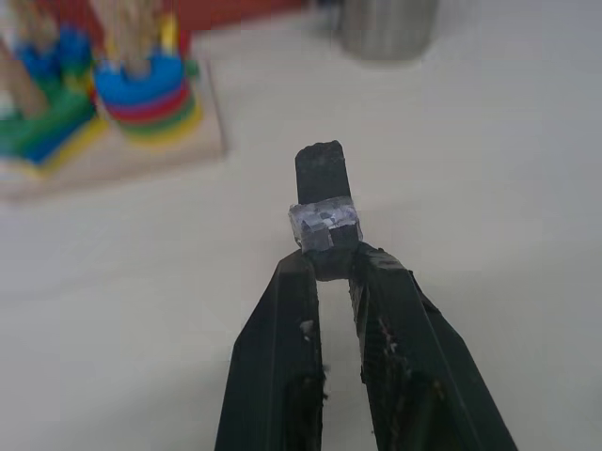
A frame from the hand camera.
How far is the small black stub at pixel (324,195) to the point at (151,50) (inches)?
~6.8 inches
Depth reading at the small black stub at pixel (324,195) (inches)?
~4.0 inches
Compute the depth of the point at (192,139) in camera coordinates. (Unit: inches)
~9.4 inches
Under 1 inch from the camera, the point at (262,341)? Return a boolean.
false
